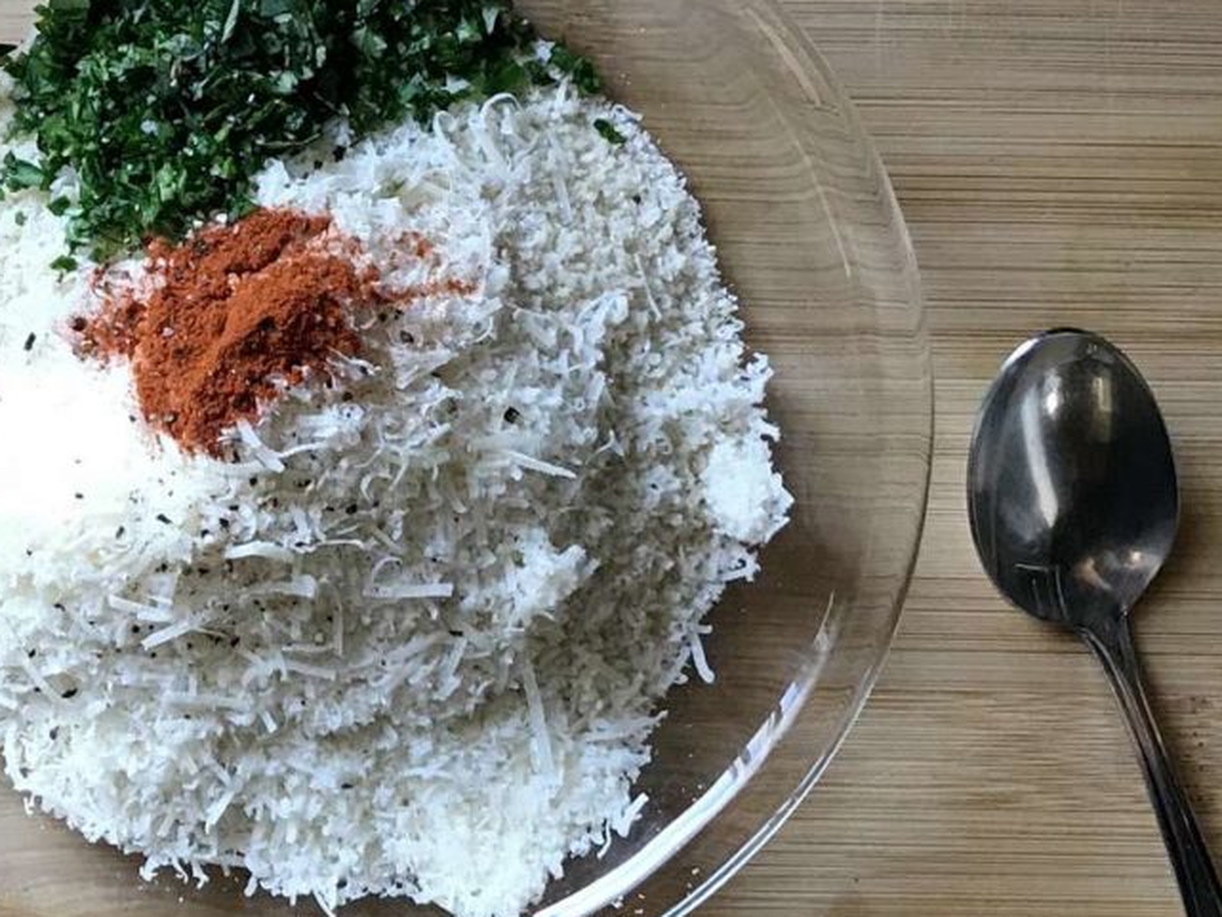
- camera range to the chopped parsley: 515 mm
- proximity winner the glass bowl at (x=767, y=248) vs the red paprika powder: The red paprika powder
- distance camera to the grated parmesan cheese: 485 mm
- 3D dist the chopped parsley at (x=237, y=65) to the glass bowl at (x=767, y=248): 114 mm
- depth at the spoon bowl at (x=1072, y=479): 549 mm
- depth at the spot at (x=326, y=342): 479 mm
- the spot at (x=142, y=46) distance to camera: 522 mm
